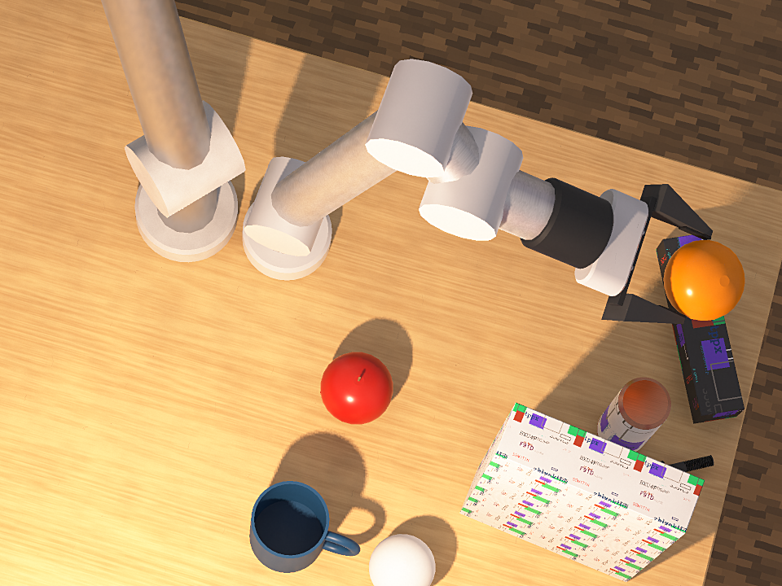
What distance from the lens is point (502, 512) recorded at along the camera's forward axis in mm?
2223

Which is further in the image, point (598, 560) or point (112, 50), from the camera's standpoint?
point (112, 50)

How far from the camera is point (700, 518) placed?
2322 millimetres

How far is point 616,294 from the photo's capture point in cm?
201.3

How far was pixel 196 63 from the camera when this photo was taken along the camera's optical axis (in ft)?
7.925

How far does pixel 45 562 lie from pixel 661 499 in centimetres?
64.3

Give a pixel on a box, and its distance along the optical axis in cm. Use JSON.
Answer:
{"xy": [580, 494], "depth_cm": 203.2}

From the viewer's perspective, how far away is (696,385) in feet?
7.612

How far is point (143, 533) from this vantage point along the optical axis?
7.458 feet

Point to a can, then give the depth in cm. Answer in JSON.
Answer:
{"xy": [635, 413], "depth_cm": 220.9}

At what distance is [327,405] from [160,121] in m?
0.368

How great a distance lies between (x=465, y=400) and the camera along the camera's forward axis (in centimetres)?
233.7

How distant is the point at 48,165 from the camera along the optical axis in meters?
2.371

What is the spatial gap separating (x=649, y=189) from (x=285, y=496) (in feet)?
1.664

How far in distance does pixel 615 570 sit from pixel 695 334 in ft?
0.860

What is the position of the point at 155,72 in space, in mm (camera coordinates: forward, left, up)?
(2017, 212, 199)

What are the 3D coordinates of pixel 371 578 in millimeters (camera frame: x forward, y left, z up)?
(2245, 20, -285)
